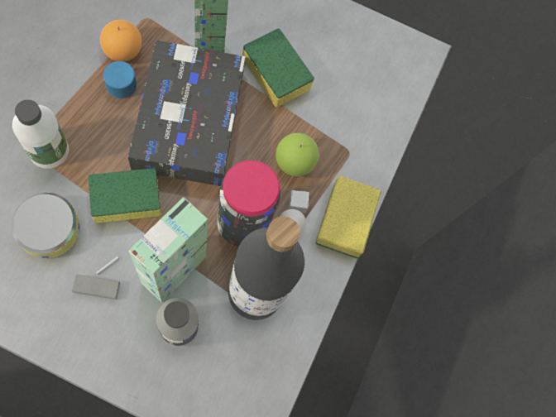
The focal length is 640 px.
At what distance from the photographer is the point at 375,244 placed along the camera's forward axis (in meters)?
1.89

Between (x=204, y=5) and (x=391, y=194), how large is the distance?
121.3 cm

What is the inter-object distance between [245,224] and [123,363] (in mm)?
247

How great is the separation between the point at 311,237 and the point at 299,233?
1.049 feet

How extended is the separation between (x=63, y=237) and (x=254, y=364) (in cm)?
30.3

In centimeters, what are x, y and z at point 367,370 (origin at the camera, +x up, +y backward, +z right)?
(-43.8, -175.7, 24.3)

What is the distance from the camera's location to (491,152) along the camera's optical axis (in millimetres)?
2034

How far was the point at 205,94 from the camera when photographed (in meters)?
0.91

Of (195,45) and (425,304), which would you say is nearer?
(195,45)

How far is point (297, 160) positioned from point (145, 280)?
10.46 inches

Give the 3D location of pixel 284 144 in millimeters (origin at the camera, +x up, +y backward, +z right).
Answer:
(90, -903, 9)

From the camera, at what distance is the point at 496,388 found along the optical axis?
91.9 centimetres

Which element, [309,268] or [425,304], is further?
[425,304]

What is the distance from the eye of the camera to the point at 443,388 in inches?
44.13

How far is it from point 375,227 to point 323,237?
41.22 inches

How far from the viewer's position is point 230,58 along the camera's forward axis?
3.064ft

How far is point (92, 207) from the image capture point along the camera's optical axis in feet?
2.81

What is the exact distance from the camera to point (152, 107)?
89.5 centimetres

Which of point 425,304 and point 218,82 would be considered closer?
point 218,82

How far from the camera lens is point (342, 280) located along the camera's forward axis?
2.964ft

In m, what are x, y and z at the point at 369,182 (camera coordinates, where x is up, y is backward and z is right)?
(0.038, -0.955, 0.134)
